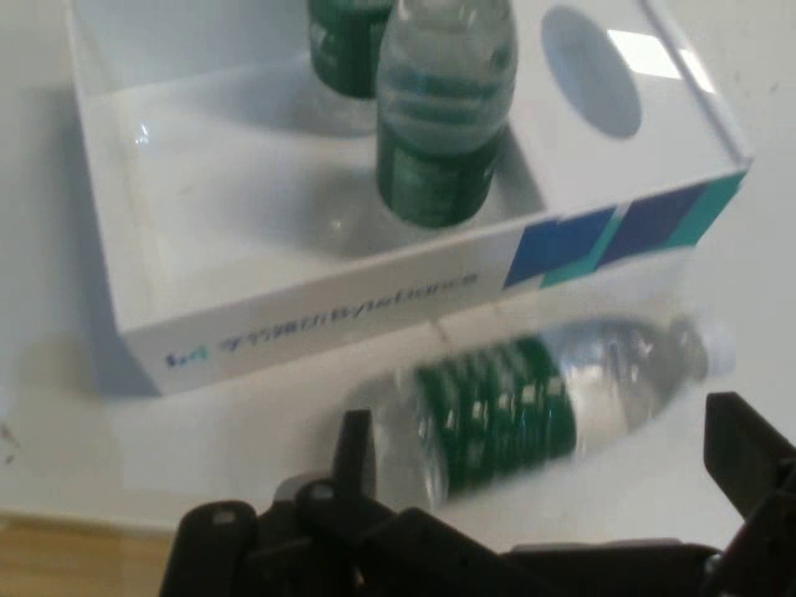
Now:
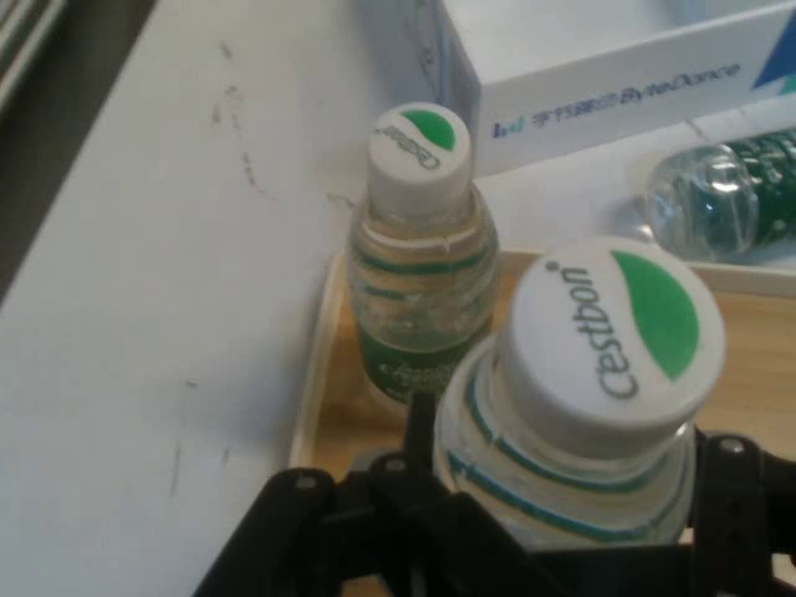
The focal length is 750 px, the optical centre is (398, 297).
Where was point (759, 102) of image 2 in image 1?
[516, 298]
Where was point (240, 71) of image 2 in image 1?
out of view
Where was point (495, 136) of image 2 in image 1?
[171, 365]
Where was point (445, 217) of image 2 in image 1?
out of view
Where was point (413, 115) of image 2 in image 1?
out of view
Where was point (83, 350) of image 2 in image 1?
out of view
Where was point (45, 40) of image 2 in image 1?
out of view
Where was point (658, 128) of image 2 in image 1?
[398, 329]
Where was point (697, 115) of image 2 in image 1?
[444, 314]
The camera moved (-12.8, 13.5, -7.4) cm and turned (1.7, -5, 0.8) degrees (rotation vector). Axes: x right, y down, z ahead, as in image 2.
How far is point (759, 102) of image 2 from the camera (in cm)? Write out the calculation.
Same point in image 1: (516, 298)
Lens distortion: small
With the camera's turn undone = (516, 298) rotated by (-1.7, 5, -0.8) degrees = (584, 318)
Parallax in y = 318 − 102 = 216 px
Pixels from centre = 318 − 297 = 21 px
Depth = (focal length × move down − pixels from centre × move ahead) / parallax = (750 × 13.5 − 21 × (-7.4)) / 216 = (10125 − (-155.4)) / 216 = 10280.4 / 216 = 47.6 cm
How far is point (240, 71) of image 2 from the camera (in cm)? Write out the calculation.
Same point in image 1: out of view, so can't triangulate
Depth ≈ 50.0 cm
